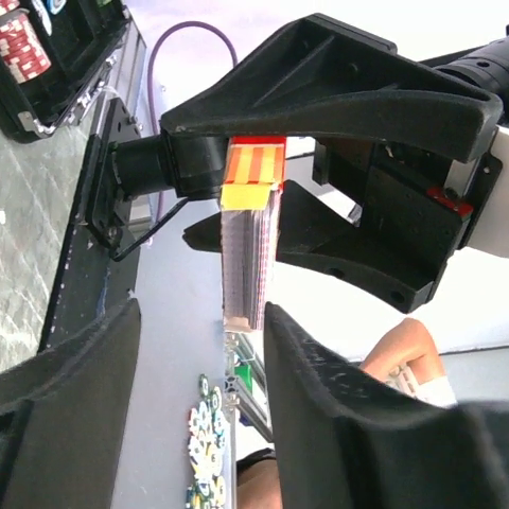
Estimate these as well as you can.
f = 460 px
**What left-right shift would put the TCP in line with the case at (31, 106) in cm? Return JSON. Count right as positive.**
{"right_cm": -13.4}

**How far must I push the gripper forward so the fingertips line up with the case in cm? Return JSON.**
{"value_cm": 21.4}

